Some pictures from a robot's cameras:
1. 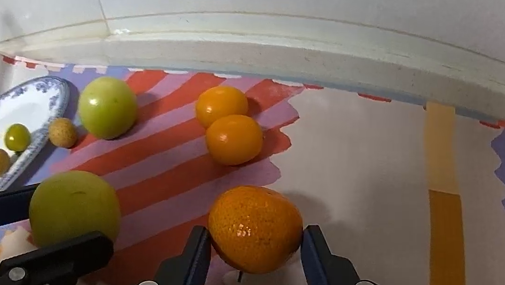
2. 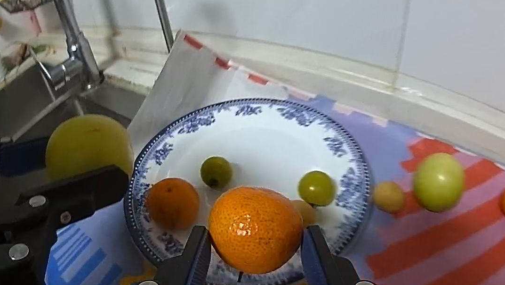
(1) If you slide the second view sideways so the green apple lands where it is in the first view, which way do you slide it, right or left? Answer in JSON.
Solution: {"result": "left"}
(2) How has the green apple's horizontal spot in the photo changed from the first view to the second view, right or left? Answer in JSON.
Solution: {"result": "right"}
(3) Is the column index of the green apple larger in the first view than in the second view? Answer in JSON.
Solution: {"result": "no"}
